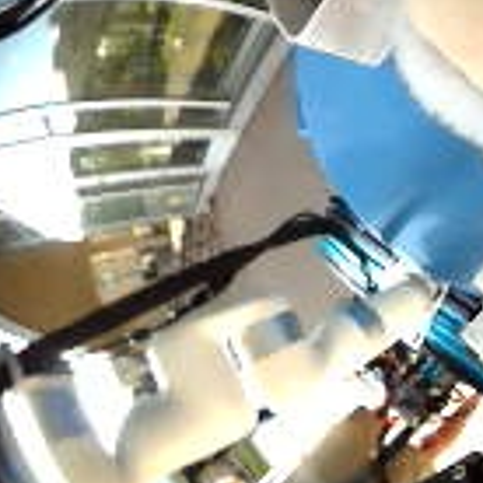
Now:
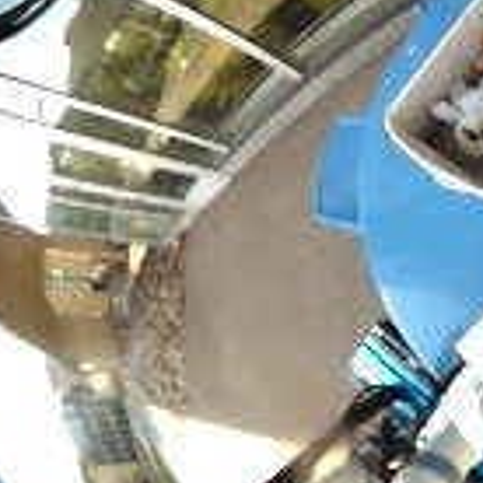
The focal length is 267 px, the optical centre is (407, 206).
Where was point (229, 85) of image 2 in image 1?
[220, 46]
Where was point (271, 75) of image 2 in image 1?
[253, 24]
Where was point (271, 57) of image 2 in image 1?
[250, 8]
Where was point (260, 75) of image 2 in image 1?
[244, 27]
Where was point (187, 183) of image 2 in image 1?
[203, 148]
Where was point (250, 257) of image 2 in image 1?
[270, 200]
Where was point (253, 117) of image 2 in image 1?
[245, 67]
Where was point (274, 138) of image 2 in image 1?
[273, 84]
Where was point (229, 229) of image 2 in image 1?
[248, 180]
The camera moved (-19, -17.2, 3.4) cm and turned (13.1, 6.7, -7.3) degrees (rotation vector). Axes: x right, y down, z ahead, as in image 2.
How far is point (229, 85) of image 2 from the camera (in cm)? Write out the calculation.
Match in image 1: (220, 46)
Lens distortion: too large to triangulate
Estimated depth: about 169.2 cm
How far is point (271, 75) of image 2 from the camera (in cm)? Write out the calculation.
Match in image 1: (253, 24)
Lens distortion: too large to triangulate
Estimated depth: about 175.6 cm
